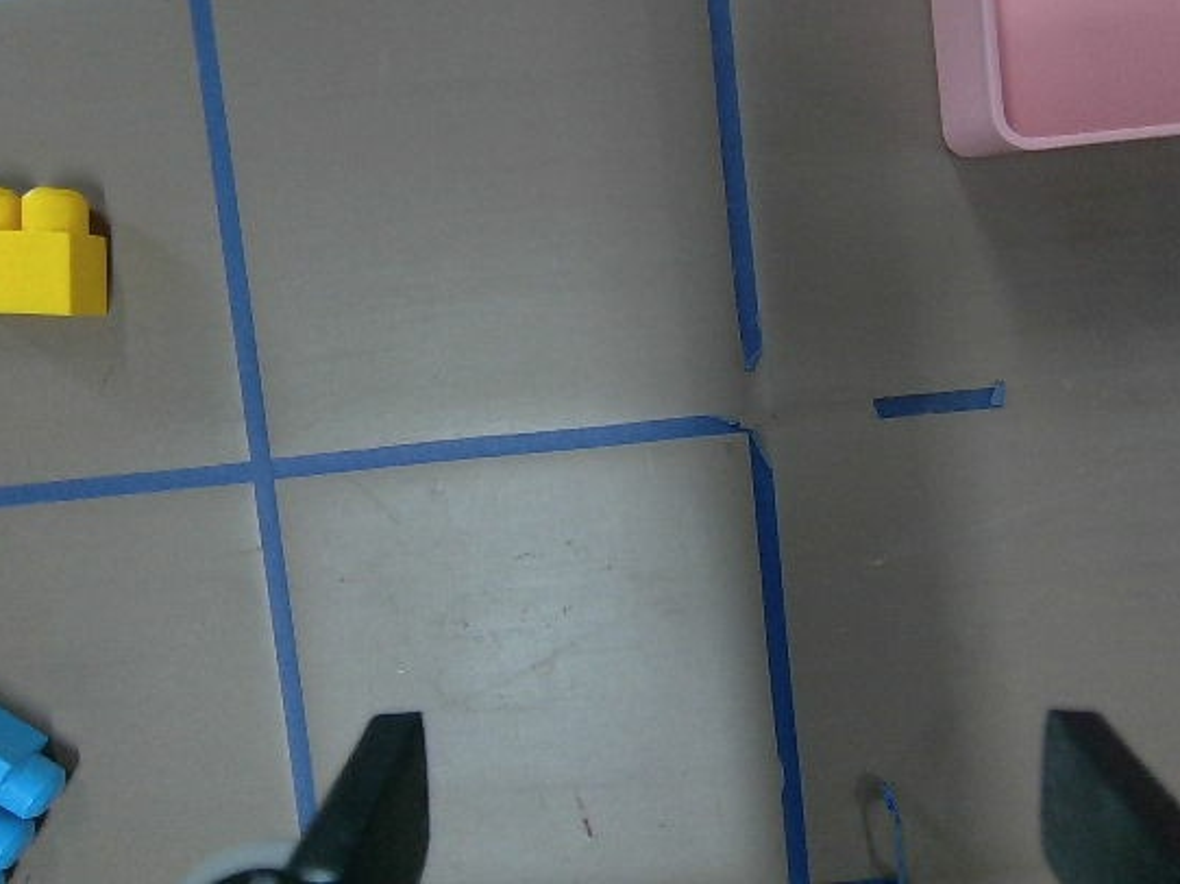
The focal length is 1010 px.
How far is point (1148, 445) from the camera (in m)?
0.478
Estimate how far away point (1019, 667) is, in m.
0.488
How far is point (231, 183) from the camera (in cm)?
47.7
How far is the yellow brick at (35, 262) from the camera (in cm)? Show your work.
True span ≈ 5.8 cm
Endpoints: (35, 188), (35, 314)
Apparent span = 314 - 188 = 126 px
Distance from the camera = focal length × true span / apparent span = 1010 × 5.8 / 126 = 46.5 cm
